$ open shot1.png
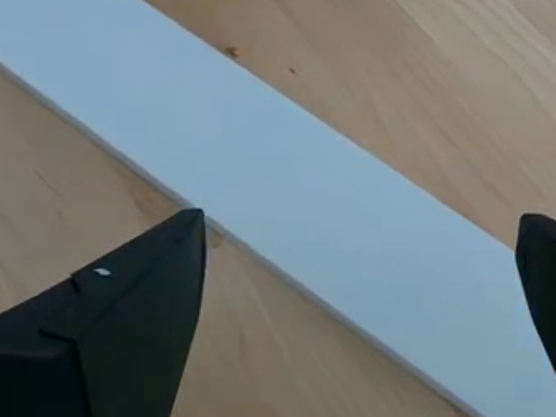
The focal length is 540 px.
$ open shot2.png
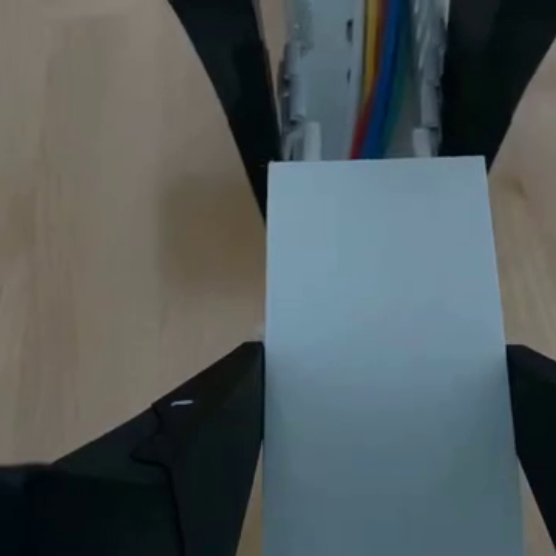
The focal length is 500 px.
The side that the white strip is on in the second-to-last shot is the right.
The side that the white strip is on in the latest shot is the right.
